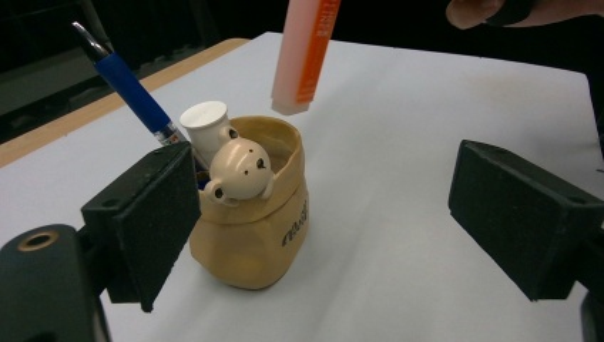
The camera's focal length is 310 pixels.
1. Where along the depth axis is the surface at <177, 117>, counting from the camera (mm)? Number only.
366
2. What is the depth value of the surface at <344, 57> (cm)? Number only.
47.6
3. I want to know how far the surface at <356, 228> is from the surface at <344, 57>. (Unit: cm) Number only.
33.3
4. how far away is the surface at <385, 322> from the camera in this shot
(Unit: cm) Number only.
17.3
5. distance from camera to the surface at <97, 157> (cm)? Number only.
31.2
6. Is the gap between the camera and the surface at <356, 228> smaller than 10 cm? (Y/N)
N.
